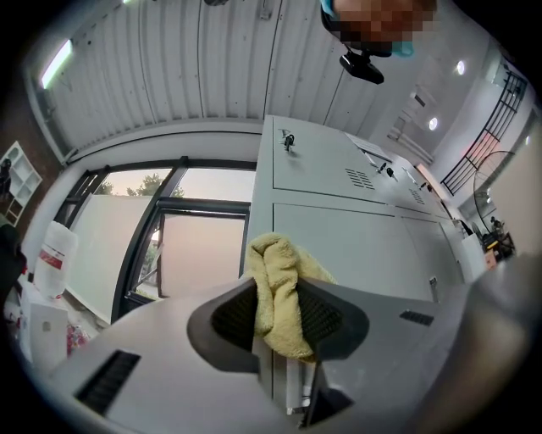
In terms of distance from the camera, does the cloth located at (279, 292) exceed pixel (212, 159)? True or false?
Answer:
False
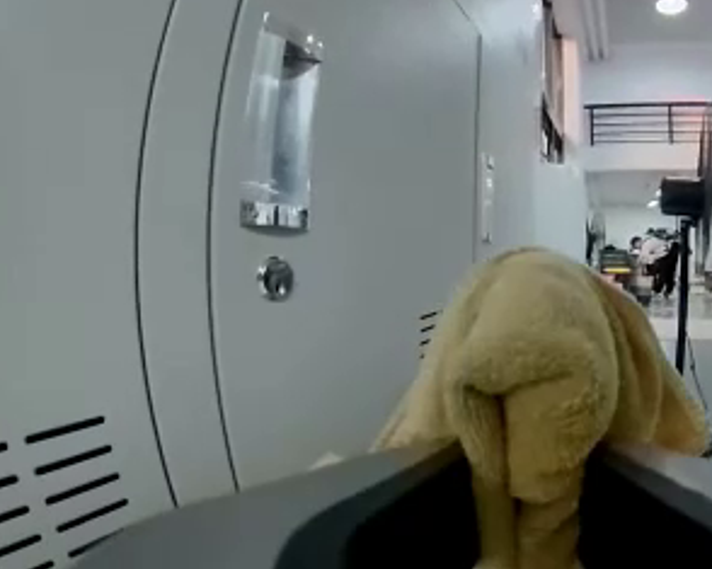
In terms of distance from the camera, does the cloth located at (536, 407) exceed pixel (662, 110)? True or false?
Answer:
False
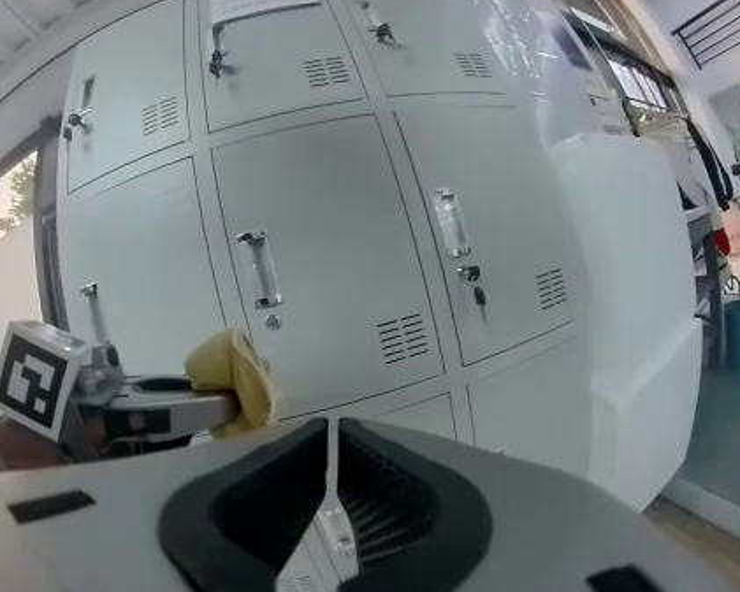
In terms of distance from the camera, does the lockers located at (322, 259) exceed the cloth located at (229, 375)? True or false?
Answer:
True
